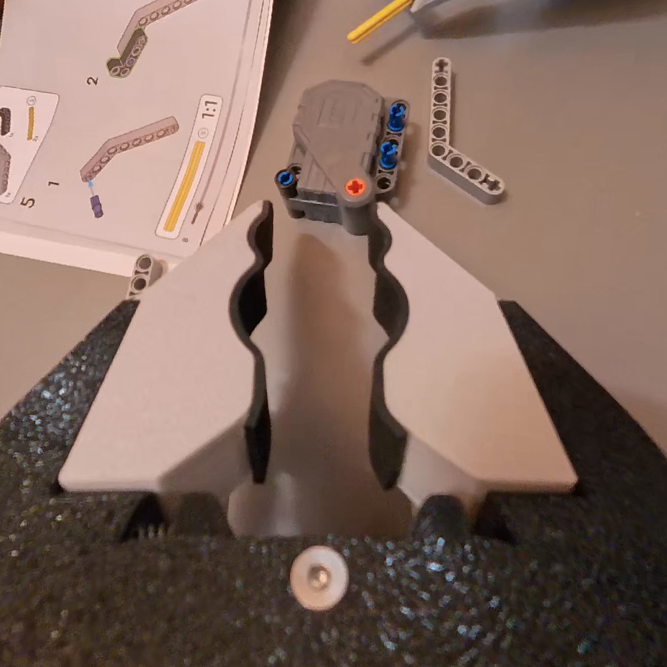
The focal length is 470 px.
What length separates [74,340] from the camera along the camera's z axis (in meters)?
0.172

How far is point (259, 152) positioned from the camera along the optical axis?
18.0cm

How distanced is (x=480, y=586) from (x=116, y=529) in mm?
43

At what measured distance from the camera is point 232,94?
177 mm

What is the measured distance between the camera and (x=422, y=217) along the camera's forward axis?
0.167m

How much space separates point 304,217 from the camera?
6.77 inches

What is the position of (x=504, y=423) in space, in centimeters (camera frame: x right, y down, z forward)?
(2.6, 1.3, 7.5)

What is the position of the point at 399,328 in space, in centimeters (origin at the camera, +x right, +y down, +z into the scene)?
(1.3, -0.2, 9.9)

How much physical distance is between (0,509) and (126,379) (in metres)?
0.023

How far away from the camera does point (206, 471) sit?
70 mm

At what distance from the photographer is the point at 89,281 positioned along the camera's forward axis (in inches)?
6.94

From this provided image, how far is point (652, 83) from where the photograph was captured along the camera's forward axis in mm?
168

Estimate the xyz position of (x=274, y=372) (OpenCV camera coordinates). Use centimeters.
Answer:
(-2.1, 1.1, 16.2)

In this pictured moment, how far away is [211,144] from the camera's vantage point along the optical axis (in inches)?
7.07
